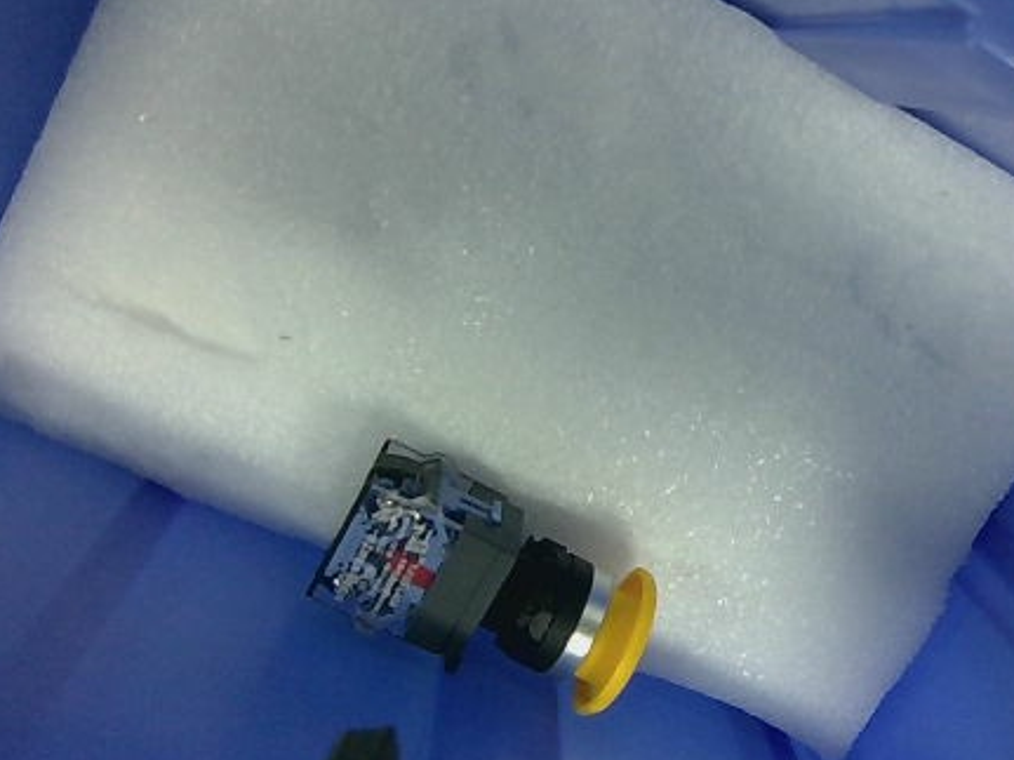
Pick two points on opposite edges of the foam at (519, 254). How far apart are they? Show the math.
Real size ≈ 25.5 cm
Edge pixels: (80, 48), (1008, 483)
Apparent size = √((1008 - 80)² + (483 - 48)²) = 1025 px
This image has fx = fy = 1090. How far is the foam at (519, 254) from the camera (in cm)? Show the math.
Depth = focal length × real size / apparent size = 1090 × 25.5 / 1025 = 27.1 cm
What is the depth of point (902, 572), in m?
0.30
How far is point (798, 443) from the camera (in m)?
0.29
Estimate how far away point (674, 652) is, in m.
0.30
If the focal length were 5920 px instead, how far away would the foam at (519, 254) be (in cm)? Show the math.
Depth = focal length × real size / apparent size = 5920 × 25.5 / 1025 = 147.3 cm
